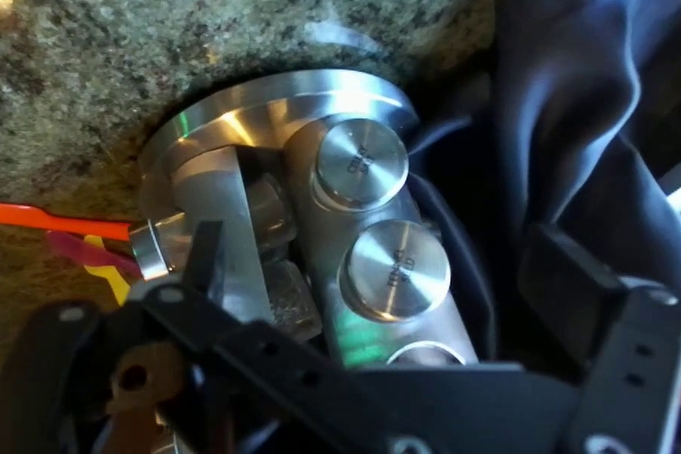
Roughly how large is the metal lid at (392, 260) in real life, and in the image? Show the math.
True size ~ 4.4 cm
Edge pixels: (374, 223), (419, 313)
Apparent size = sqrt((419 - 374)**2 + (313 - 223)**2) = 101 px
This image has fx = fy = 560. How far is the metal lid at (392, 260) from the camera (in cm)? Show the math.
Depth = focal length * true size / apparent size = 560 * 4.4 / 101 = 24.4 cm
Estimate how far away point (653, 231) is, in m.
0.34
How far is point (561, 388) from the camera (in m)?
0.09
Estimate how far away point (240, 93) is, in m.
0.30
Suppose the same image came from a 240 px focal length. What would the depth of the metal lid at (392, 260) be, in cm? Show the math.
Depth = focal length * true size / apparent size = 240 * 4.4 / 101 = 10.5 cm
